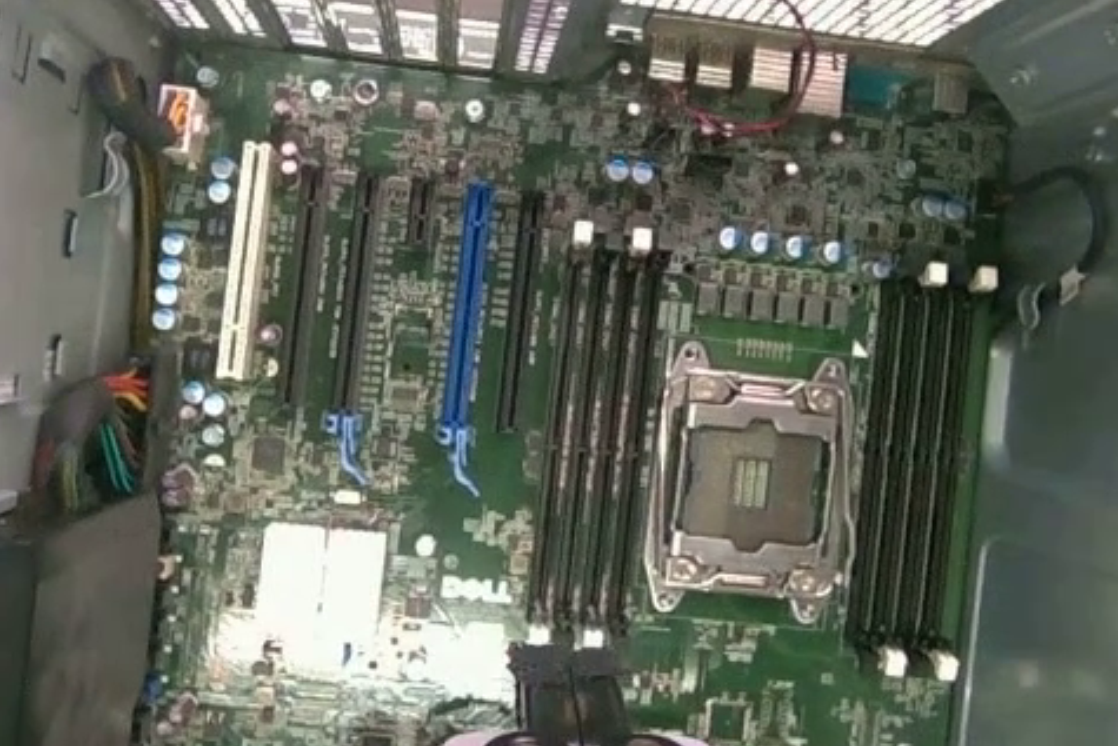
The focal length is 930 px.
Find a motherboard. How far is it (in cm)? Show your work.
Position in the image: (528, 354)
Endpoints: (171, 419), (976, 428)
Size in pixels = sqrt((976 - 171)^2 + (428 - 419)^2) = 805 px
Physical size ≈ 30.8 cm
Depth = focal length * physical size / size in pixels = 930 * 30.8 / 805 = 35.6 cm
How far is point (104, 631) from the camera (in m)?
0.28
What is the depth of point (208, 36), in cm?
34.0
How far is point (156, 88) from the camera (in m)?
0.33
